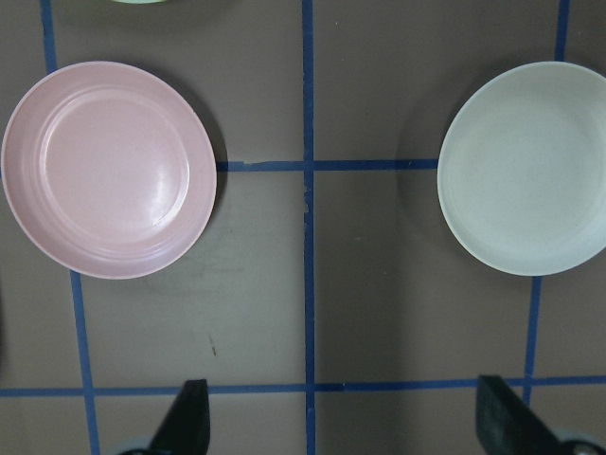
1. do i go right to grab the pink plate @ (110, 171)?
No.
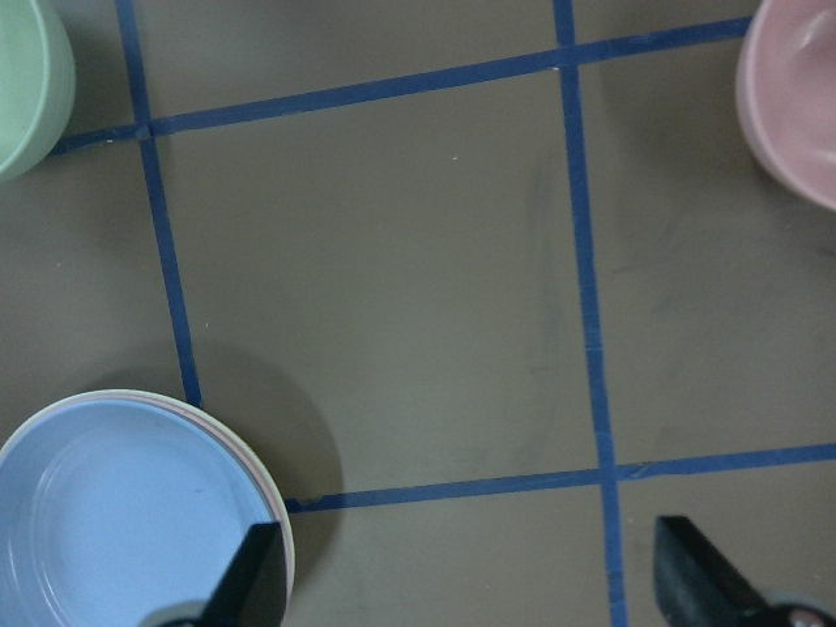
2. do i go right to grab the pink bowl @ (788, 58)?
Yes.
